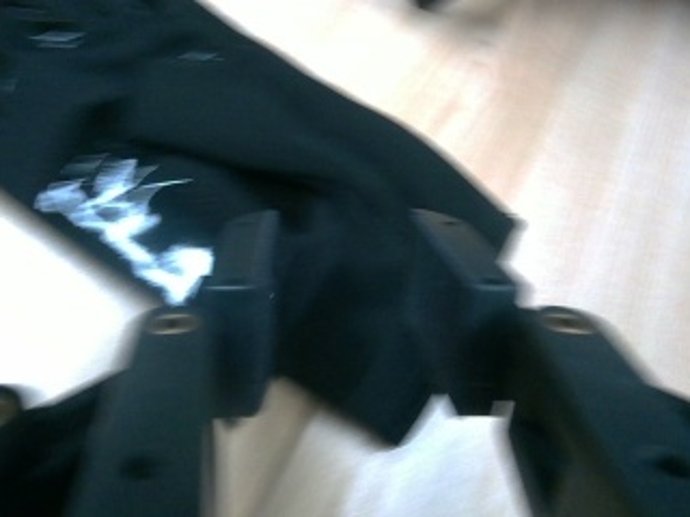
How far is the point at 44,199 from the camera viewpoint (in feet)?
0.38

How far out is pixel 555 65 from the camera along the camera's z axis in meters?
0.21

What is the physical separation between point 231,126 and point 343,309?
0.07 m

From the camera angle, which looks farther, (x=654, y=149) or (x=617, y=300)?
(x=654, y=149)

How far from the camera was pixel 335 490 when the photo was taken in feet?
0.39

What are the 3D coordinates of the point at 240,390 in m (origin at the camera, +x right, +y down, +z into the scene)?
(-0.018, 0.023, 0.080)

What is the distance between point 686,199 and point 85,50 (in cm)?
22.8

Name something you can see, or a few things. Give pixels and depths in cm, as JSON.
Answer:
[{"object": "glove", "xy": [285, 130], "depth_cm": 15.1}]

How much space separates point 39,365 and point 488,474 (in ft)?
0.40

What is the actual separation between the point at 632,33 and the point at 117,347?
0.848 feet

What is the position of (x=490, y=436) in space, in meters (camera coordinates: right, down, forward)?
(0.041, 0.050, 0.135)

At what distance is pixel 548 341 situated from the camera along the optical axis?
7.3cm

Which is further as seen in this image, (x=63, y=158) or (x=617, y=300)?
(x=617, y=300)

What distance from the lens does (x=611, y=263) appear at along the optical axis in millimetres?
170

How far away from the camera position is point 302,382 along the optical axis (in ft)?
0.37

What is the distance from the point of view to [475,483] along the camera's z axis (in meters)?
0.13

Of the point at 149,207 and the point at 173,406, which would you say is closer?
the point at 173,406

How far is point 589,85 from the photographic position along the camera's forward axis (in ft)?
0.68
